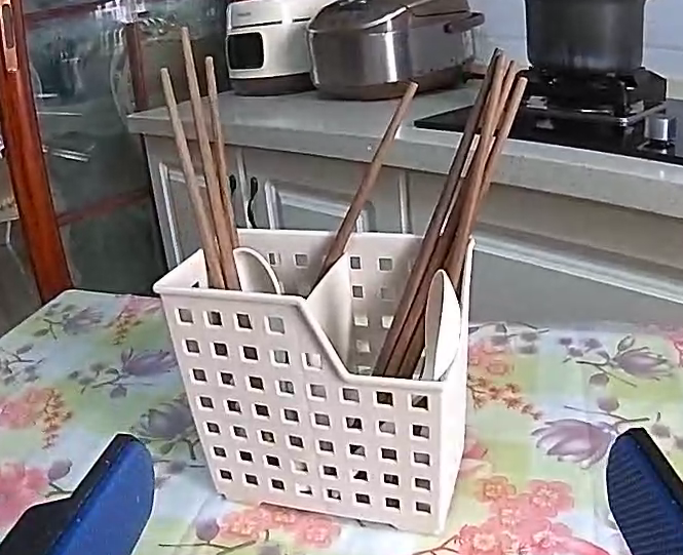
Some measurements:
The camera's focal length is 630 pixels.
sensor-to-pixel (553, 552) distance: 1.0 feet.
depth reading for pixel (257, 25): 4.3 feet.
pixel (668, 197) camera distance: 2.0 feet.
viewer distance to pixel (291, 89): 4.5 feet.
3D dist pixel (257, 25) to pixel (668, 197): 3.3 feet.
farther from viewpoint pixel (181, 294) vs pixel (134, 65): Pixel (134, 65).
